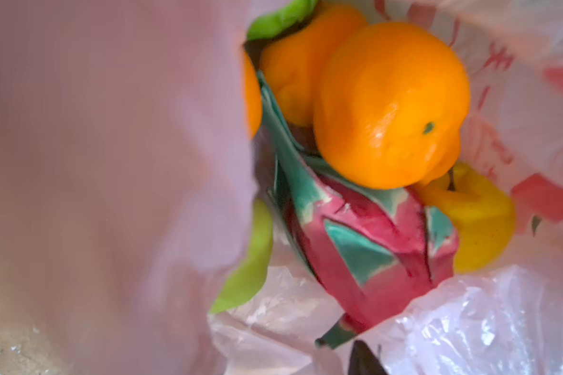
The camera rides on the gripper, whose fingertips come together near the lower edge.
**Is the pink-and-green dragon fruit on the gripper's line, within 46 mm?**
No

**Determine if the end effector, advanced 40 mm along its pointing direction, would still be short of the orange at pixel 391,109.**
Yes

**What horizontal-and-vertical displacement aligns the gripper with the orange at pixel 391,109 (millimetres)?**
53 mm right / 51 mm up

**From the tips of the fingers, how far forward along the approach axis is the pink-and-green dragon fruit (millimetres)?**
Approximately 71 mm

